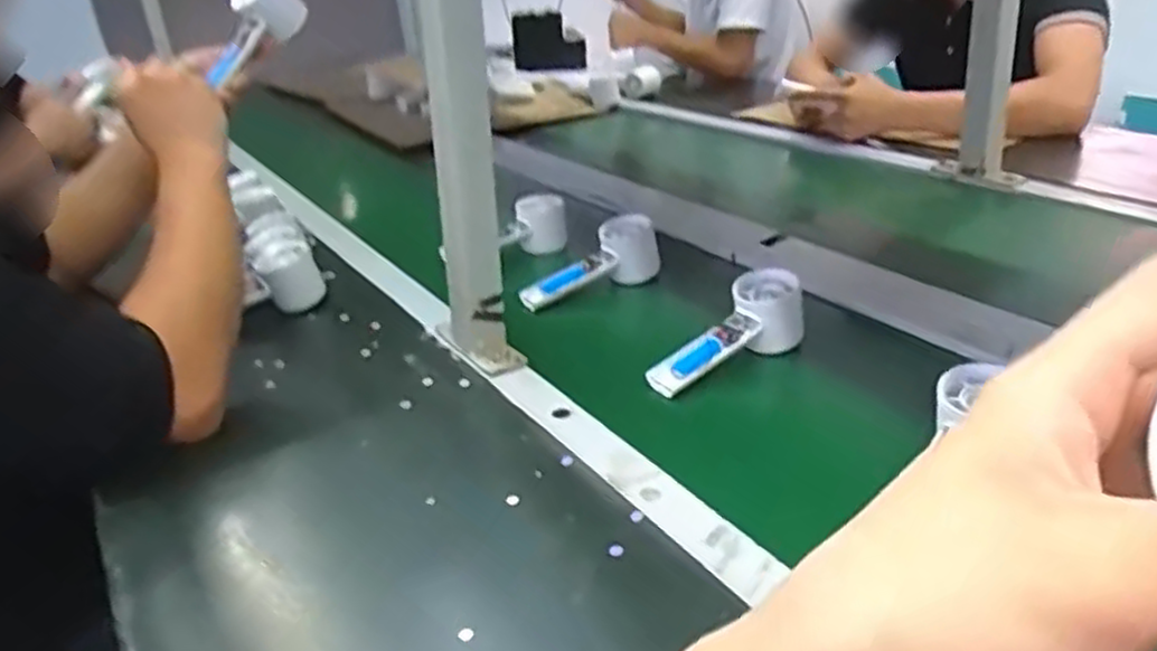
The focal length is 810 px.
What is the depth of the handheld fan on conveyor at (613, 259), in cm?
84.5
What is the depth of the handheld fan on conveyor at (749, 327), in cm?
71.5
